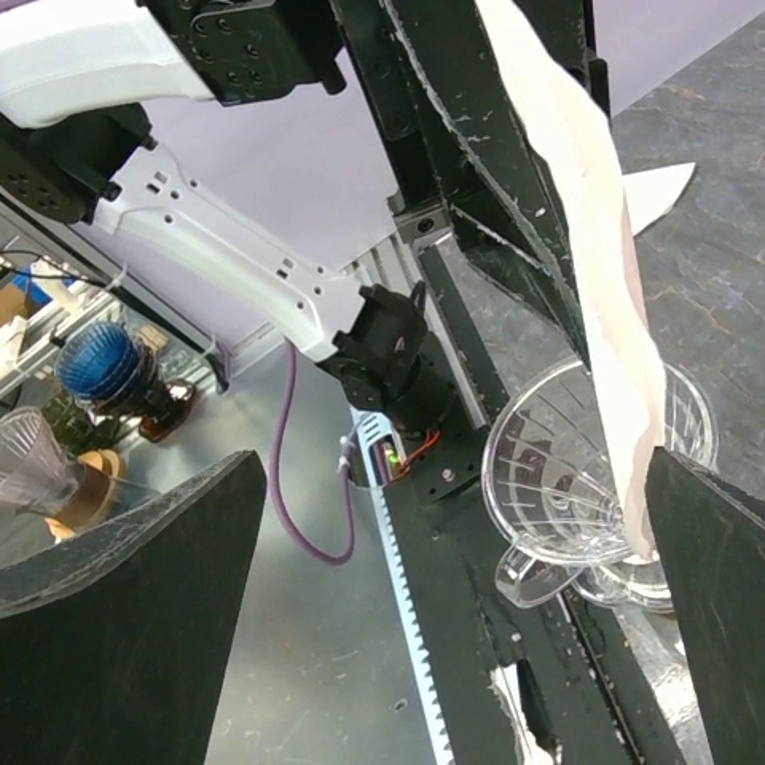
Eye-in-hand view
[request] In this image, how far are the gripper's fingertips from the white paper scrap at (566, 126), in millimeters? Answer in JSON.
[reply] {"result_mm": 73}
